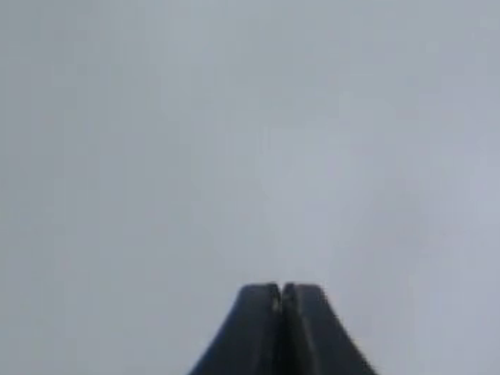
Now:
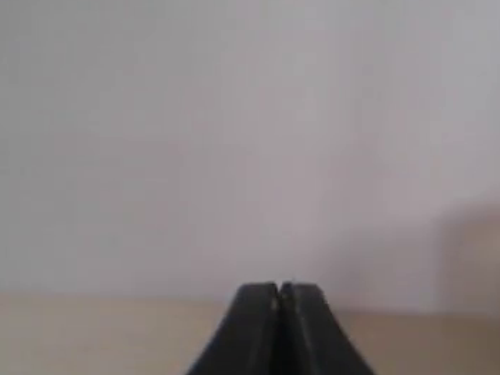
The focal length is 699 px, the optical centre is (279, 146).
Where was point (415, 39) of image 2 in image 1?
[399, 305]
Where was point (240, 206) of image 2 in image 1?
out of view
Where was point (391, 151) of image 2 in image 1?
out of view
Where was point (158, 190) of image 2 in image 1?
out of view
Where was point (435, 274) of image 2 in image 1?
out of view
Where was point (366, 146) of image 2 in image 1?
out of view
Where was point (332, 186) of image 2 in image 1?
out of view
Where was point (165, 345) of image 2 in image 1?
out of view
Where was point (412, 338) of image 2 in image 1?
out of view
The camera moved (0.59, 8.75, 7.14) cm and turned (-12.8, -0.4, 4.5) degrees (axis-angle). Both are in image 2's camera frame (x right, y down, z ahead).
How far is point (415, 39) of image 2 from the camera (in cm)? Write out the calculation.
Same point in image 1: (399, 305)
Lens distortion: small
Without the rotation = (399, 305) rotated by (12.8, 0.4, -4.5) degrees = (407, 137)
Shift in y = 137 - 39 = 98 px
Pixels from centre = 137 - 146 = -9 px
Depth = (focal length * move down - pixels from centre * move ahead) / shift = (699 * 8.75 - (-9) * 7.14) / 98 = (6116.25 - (-64.26)) / 98 = 6180.51 / 98 = 63.1 cm
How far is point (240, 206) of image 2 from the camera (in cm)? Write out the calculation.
Same point in image 1: out of view, so can't triangulate
Depth by eye: about 68.8 cm
